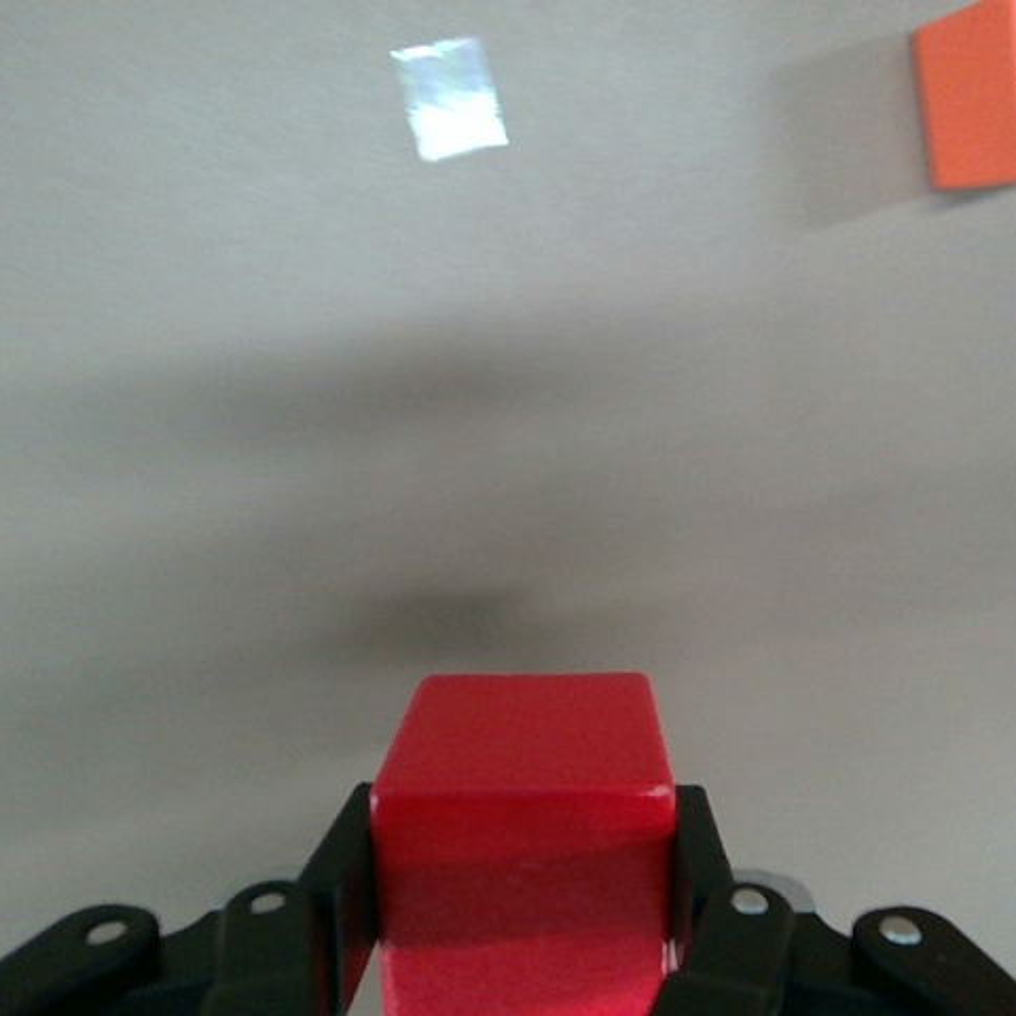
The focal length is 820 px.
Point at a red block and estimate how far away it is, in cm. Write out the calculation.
Position in the image: (523, 803)
Opposite edges: (373, 844), (669, 844)
Span in the image = 669 - 373 = 296 px
Physical span ≈ 4.8 cm
Distance from the camera = focal length × physical span / span in the image = 820 × 4.8 / 296 = 13.3 cm
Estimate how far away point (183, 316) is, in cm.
24.3
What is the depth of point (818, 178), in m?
0.27
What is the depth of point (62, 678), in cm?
26.8
